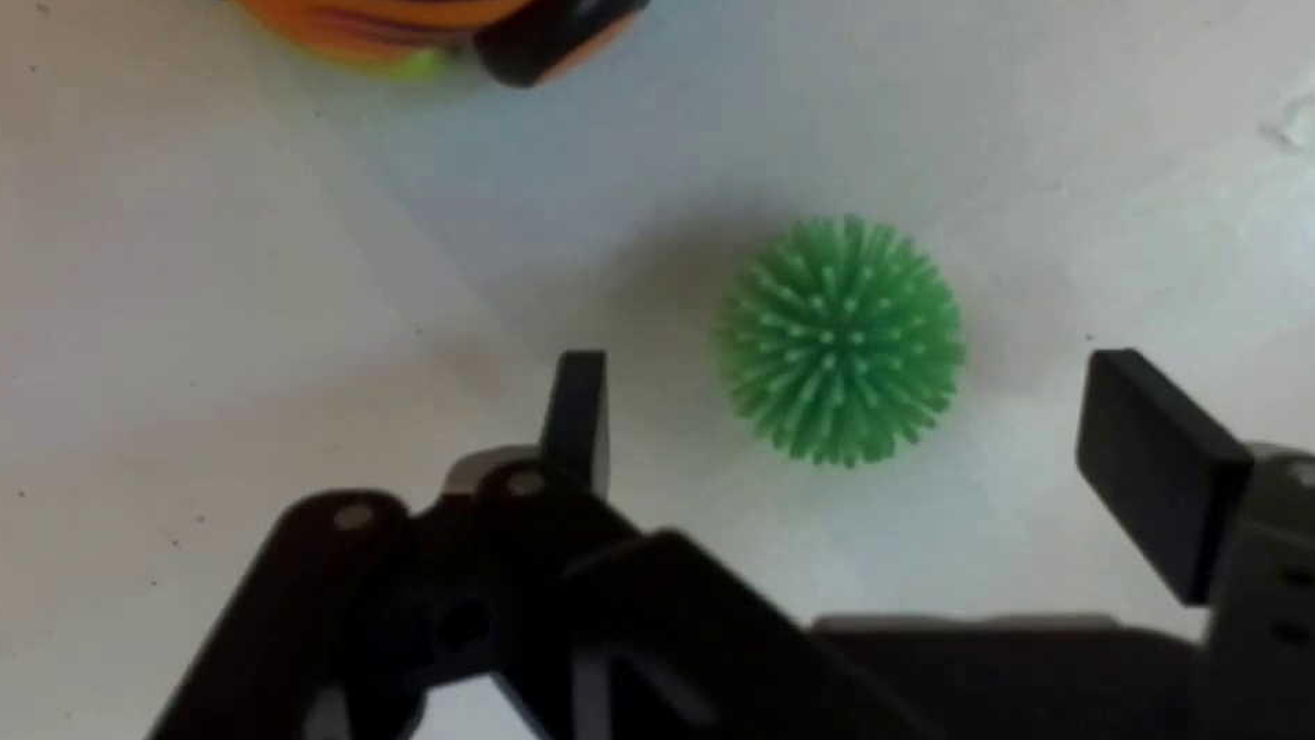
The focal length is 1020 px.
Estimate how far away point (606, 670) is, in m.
0.10
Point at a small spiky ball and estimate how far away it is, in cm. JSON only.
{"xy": [843, 320], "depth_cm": 15.6}
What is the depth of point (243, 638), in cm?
9.1
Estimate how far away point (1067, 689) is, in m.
0.09
